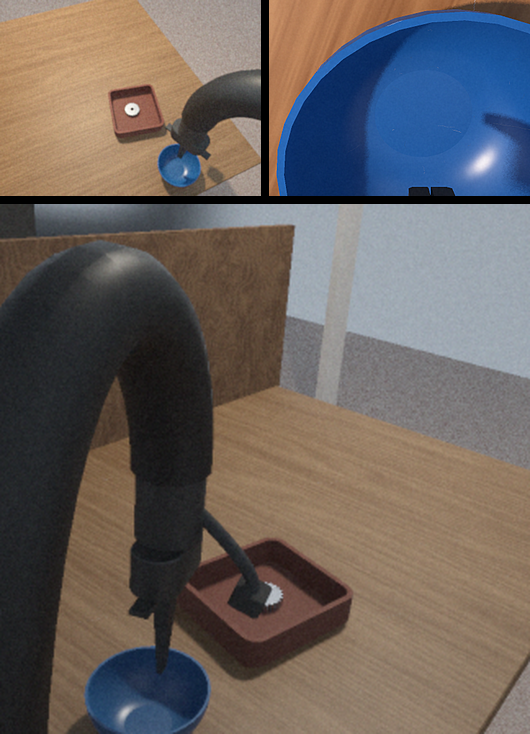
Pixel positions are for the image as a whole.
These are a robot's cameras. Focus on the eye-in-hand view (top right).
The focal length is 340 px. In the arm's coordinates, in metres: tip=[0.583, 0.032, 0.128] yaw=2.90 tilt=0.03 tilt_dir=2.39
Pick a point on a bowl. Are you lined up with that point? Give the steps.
Bowl: pixel (432, 115)
Going straight down, the gripper lands at: (403, 98)
Offset right in the picture ≈ 0.016 m
Offset up in the picture ≈ -0.010 m
Picture right, in the arm's axes = (cos(yaw), sin(yaw)) = (cos(2.90), sin(2.90)) = (-0.971, 0.239)
Picture up, in the arm's axes = (-sin(yaw), cos(yaw)) = (-0.239, -0.971)
Move = offset right · picture right + offset up · picture up = 0.016 · (-0.971, 0.239) + (-0.010) · (-0.239, -0.971) = (-0.013, 0.014) m
Goal = tip + move = (0.583, 0.032) + (-0.013, 0.014) = (0.570, 0.046) m
Length of the move = √((-0.013)² + 0.014²) = 0.019 m
Lined up (within 0.02 m)? 0.019 < 0.02, so yes
